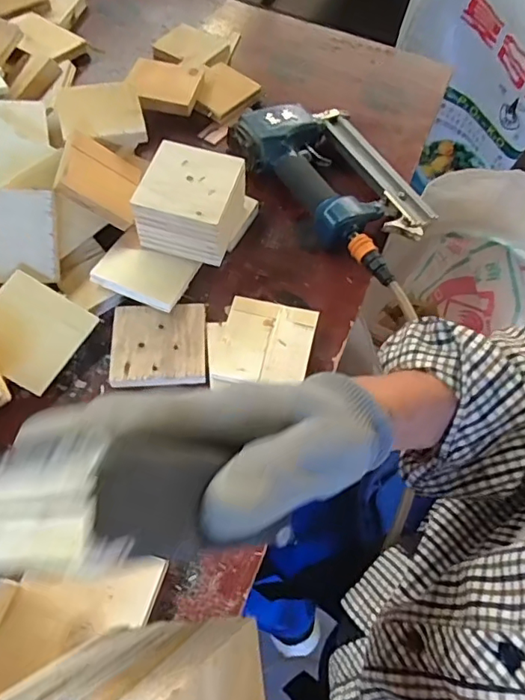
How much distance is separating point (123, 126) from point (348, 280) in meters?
0.307

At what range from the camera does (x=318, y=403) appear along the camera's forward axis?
25.8cm

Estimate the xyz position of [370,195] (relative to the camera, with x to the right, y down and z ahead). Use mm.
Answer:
(136, -195, 671)

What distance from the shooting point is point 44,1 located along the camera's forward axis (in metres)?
0.741

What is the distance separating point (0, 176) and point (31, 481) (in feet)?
1.563

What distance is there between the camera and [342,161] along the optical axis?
2.171ft

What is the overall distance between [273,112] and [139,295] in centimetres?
27.3

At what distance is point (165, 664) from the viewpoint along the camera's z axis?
22.3cm

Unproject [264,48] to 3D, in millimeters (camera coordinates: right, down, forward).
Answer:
(3, -443, 776)

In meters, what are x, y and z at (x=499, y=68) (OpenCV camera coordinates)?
(0.446, -0.531, 0.971)

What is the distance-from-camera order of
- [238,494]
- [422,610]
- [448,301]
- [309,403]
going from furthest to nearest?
1. [448,301]
2. [422,610]
3. [309,403]
4. [238,494]

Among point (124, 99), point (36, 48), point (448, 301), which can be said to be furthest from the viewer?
point (448, 301)

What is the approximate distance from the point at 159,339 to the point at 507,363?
0.337 m

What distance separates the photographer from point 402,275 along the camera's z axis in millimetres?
1051

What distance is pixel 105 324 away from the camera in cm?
57.6

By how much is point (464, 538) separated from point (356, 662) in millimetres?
138

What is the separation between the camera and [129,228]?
59.5 cm

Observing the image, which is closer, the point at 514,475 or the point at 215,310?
the point at 514,475

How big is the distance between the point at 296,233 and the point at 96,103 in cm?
26.7

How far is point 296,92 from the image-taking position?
29.85 inches

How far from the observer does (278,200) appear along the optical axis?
2.121 feet

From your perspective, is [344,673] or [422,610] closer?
[422,610]
